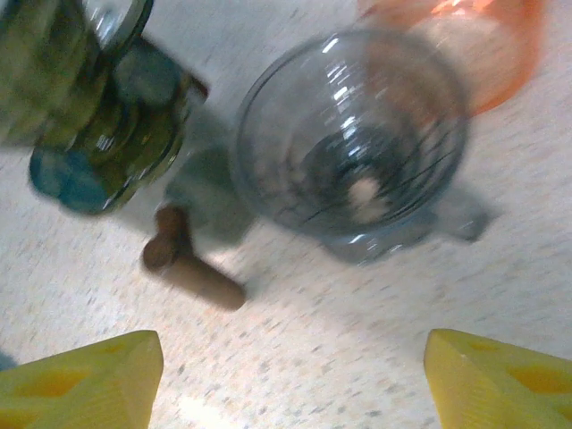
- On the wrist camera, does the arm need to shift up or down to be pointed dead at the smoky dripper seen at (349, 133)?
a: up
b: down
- a
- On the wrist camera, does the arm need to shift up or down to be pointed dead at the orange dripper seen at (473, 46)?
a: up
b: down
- a
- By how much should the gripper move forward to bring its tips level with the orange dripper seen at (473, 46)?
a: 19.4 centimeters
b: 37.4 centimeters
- a
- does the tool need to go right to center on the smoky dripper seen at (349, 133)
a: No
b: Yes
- b
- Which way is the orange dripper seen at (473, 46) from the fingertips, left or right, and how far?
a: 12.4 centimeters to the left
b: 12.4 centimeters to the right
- b
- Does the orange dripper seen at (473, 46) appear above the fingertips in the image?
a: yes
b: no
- a
